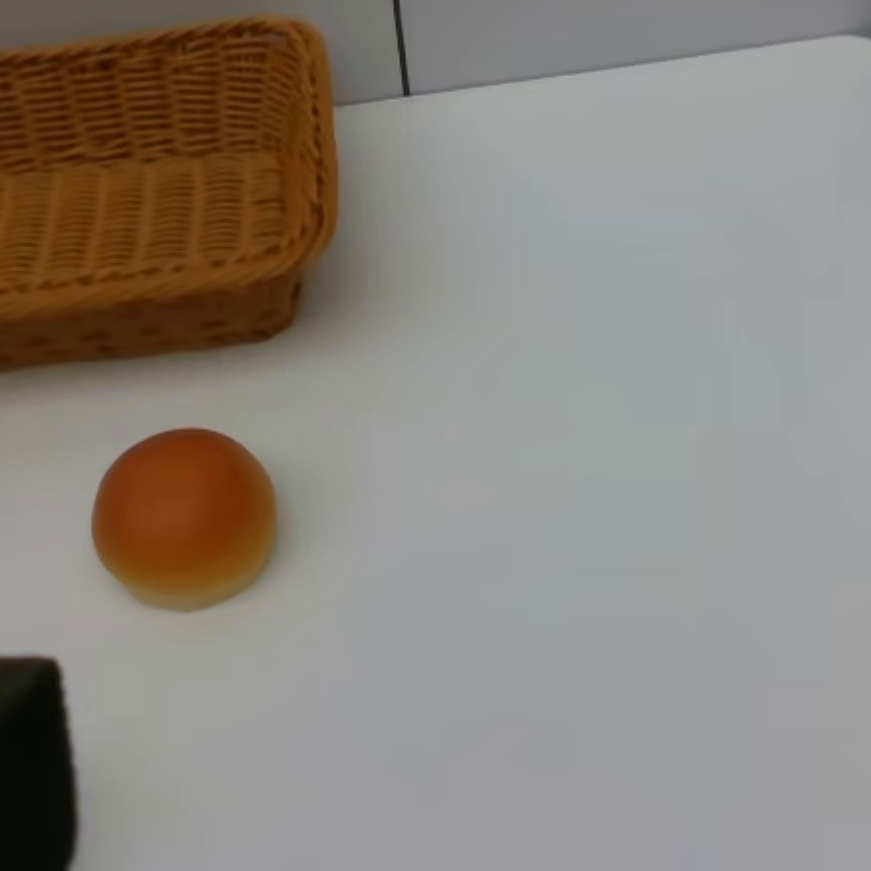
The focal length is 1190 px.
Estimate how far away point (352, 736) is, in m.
0.407
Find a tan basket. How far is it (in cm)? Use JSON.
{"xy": [46, 325], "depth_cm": 50.7}
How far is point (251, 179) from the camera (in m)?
0.609
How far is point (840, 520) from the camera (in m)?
0.450
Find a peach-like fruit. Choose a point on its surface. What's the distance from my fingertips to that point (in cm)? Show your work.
Where the fingertips would meet: at (489, 710), depth ≈ 12.0 cm
Peach-like fruit: at (185, 516), depth ≈ 42.2 cm
Forward = object depth - fingertip depth = 42.2 - 12.0 = 30.2 cm
Right of the fingertips ≈ -9.5 cm
Down from the fingertips ≈ 0.9 cm
Total distance = √(forward² + right² + down²) = √(30.2² + (-9.5)² + 0.9²) = 31.7 cm
